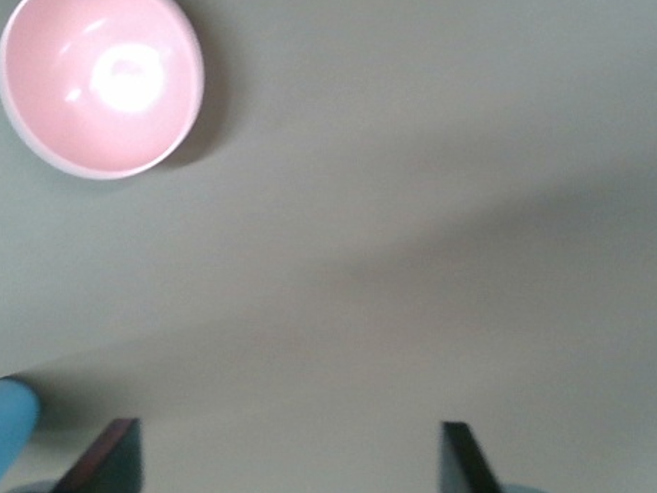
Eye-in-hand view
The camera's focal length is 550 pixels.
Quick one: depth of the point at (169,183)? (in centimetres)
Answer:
About 43.7 cm.
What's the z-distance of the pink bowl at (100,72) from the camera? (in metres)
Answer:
About 0.405 m.
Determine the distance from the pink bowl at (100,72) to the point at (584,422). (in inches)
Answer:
Straight line: 19.5 in.
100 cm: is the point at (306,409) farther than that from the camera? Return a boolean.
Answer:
false
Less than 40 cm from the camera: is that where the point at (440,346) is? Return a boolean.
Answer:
false
